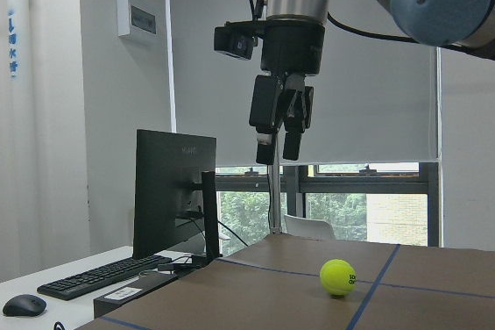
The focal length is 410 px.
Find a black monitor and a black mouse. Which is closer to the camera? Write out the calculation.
Black monitor: at (175, 163), depth: about 113.9 cm
Black mouse: at (23, 304), depth: about 101.0 cm
Comparison: 101.0 < 113.9
Closer: black mouse
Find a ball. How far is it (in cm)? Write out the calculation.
Position in the image: (336, 274)
Endpoints: (338, 259), (338, 296)
Apparent size = 296 - 259 = 37 px
Real size: about 6.9 cm
Depth = focal length * real size / apparent size = 410 * 6.9 / 37 = 76.5 cm
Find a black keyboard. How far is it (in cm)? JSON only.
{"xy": [66, 289], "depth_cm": 114.1}
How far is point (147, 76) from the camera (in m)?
2.733
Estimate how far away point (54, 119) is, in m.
2.337
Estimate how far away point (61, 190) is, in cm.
234.9
